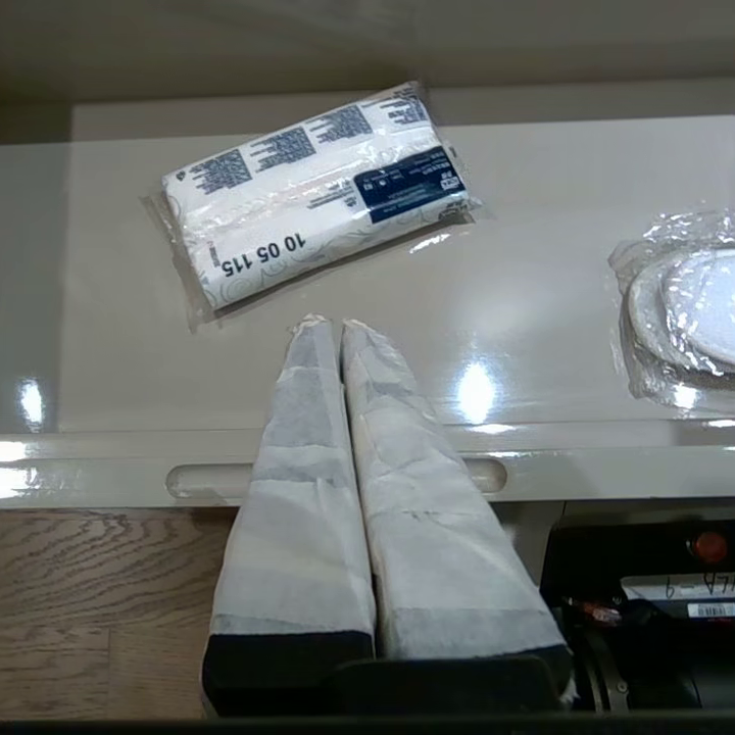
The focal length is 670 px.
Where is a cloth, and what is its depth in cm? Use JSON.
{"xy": [341, 182], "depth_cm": 43.9}
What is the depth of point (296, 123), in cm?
49.1
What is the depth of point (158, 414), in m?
0.451
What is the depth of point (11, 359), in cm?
46.3
